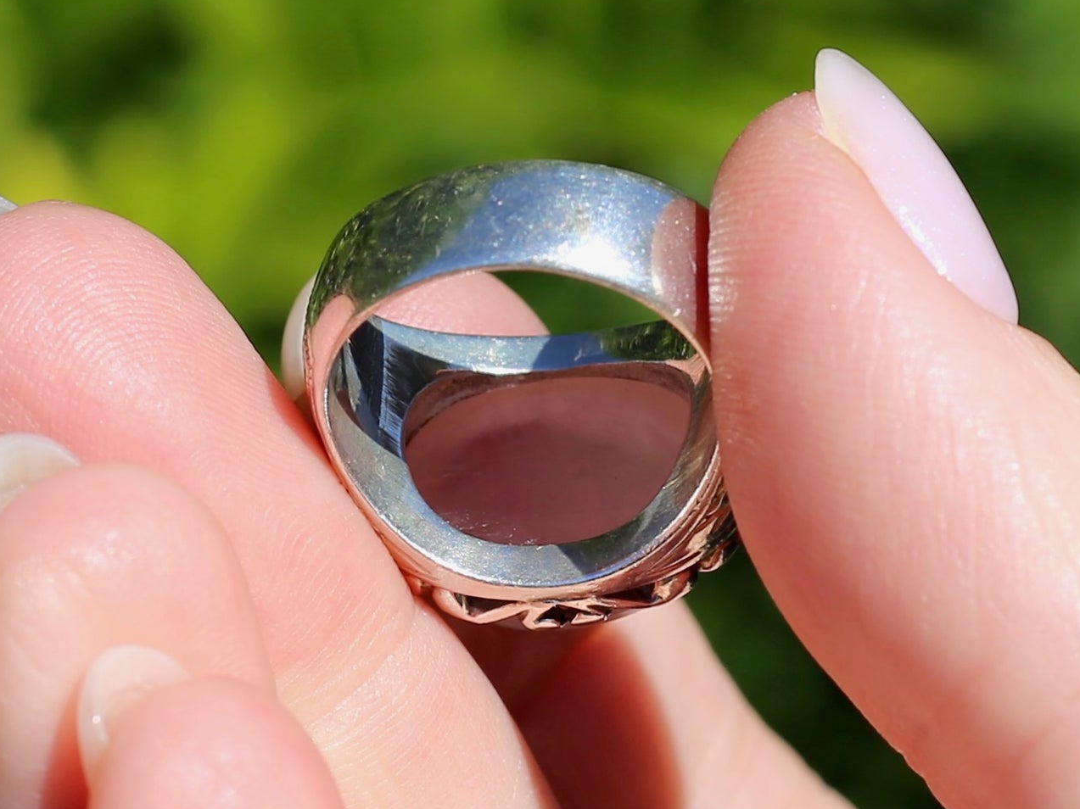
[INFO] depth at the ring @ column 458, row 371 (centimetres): 11.8
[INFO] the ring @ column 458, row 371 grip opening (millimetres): 20
